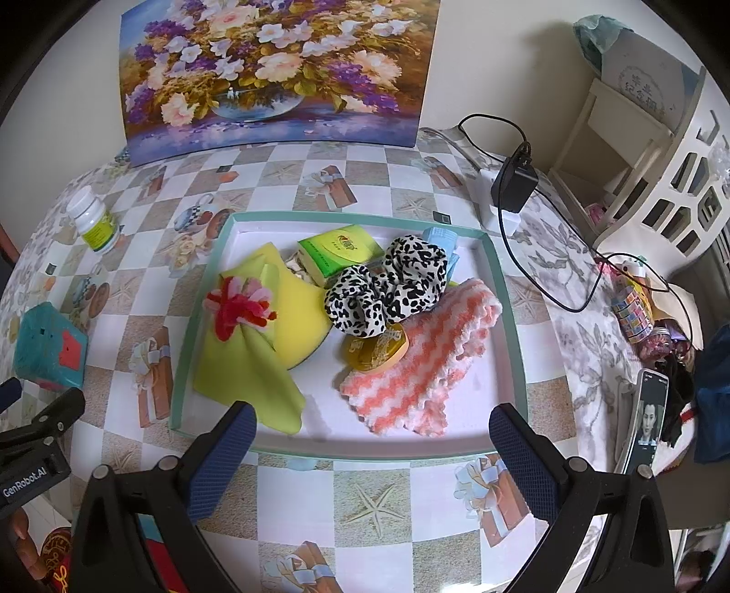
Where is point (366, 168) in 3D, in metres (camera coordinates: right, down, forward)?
(-0.005, -0.228, 0.373)

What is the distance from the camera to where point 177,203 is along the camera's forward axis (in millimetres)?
318

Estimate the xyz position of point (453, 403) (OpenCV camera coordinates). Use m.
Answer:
(0.074, 0.073, 0.234)

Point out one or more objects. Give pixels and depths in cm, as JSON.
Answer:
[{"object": "amber disc", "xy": [377, 349], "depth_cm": 21.2}, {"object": "green packet", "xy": [340, 253], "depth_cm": 23.0}, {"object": "leopard scrunchie", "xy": [388, 285], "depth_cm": 20.1}, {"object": "pink-white wavy cloth", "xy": [424, 361], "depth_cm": 21.3}, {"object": "yellow sponge", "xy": [297, 301], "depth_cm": 21.3}, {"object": "teal-rimmed white tray", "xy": [511, 319], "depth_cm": 24.8}]

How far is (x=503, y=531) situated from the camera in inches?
7.08

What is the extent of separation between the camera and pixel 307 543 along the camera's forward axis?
0.17 metres

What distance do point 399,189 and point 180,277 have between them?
30.3cm

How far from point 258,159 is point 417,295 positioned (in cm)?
37.0

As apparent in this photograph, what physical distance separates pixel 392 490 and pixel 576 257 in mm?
430

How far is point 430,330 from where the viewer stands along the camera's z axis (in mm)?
213

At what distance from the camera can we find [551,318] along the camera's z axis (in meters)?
0.29

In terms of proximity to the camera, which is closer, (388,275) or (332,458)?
(332,458)

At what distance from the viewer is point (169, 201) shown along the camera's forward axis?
32.1 cm

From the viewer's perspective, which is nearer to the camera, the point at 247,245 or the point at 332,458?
the point at 332,458

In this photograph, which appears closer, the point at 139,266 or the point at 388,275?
the point at 388,275

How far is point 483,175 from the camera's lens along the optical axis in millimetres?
364

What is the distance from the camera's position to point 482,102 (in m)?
0.40

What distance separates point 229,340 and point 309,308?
69 mm
